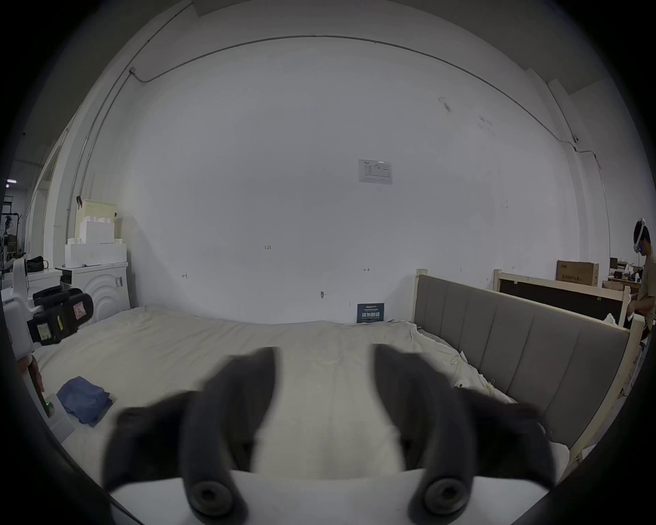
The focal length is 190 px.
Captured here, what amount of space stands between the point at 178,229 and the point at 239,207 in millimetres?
522

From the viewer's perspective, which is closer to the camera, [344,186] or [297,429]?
[297,429]

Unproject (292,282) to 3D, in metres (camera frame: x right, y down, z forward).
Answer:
(-0.217, 0.119, 1.169)

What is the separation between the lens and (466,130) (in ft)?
3.821

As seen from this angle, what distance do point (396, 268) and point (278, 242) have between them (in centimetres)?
75.3

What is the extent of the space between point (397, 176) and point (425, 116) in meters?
0.692

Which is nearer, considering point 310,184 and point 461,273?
point 310,184

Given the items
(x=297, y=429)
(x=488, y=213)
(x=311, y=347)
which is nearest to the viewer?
(x=297, y=429)

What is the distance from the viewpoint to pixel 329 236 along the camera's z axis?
1167mm

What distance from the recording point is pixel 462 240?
47.68 inches

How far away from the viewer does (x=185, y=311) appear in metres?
1.140

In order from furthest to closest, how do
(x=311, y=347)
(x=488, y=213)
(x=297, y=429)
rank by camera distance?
(x=488, y=213) > (x=311, y=347) > (x=297, y=429)

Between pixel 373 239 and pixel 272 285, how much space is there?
688 millimetres

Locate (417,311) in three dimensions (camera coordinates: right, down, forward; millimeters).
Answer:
(528, 289, 1059)

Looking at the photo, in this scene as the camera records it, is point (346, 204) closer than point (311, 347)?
No

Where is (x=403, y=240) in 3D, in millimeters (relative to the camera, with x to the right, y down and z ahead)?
(484, -148, 1190)

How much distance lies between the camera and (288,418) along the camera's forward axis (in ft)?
1.317

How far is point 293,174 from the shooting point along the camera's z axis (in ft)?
3.708

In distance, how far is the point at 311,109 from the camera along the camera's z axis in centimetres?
109.8

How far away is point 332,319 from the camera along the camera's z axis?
119.3cm

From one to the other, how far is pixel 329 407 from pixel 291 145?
137.9 cm

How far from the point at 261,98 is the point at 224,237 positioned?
108.7cm

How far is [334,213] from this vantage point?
3.805 feet
